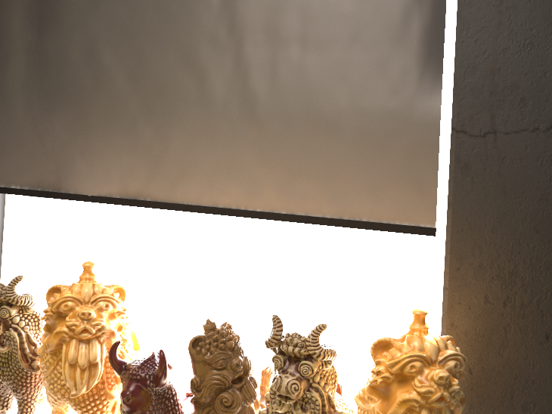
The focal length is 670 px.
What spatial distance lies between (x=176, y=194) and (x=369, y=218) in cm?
82

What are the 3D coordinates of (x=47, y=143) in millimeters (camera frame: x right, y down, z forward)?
(-1033, -290, 3022)

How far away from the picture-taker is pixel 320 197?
2.51 metres

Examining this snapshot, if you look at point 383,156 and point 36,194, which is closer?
point 383,156

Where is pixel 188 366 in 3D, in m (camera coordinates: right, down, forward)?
(-0.39, 0.71, 3.10)

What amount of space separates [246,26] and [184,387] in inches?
59.7

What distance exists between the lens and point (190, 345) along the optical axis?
1979 millimetres

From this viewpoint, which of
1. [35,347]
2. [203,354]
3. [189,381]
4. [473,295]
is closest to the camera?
[203,354]

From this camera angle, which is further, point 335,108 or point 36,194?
point 36,194

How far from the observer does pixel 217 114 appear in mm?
2652

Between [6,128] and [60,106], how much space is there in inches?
13.6

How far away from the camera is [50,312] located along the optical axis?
215cm

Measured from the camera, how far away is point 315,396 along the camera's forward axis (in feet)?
6.17

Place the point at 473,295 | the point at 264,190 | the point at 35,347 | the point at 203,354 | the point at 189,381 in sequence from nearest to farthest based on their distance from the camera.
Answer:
the point at 203,354
the point at 473,295
the point at 35,347
the point at 264,190
the point at 189,381

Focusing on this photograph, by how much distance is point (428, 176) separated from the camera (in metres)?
2.35

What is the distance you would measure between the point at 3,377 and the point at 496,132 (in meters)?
1.83

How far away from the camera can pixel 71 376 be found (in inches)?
83.0

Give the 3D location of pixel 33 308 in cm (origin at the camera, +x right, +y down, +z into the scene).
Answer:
(-82, 34, 233)

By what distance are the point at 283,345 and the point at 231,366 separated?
0.61 ft

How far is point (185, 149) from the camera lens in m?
2.72

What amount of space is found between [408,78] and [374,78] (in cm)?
12

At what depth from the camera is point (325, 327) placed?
1.86 metres

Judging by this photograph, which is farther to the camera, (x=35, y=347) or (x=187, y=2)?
(x=187, y=2)
